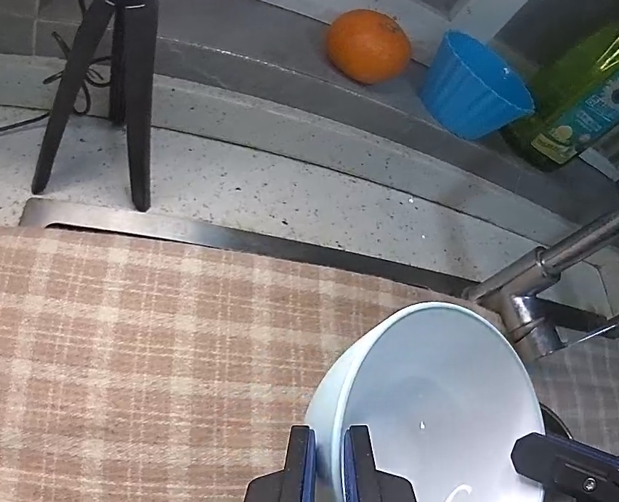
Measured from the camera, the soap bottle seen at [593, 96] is 0.372 m away.
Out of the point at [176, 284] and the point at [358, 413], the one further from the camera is the point at [176, 284].
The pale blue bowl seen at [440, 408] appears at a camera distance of 0.167 m.
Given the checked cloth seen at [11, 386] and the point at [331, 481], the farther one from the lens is the checked cloth seen at [11, 386].
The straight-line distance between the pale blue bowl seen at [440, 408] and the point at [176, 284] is 0.176 m.
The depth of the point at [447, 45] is 0.365 m.
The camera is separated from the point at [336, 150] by 0.414 m.
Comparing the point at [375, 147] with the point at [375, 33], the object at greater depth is the point at [375, 147].
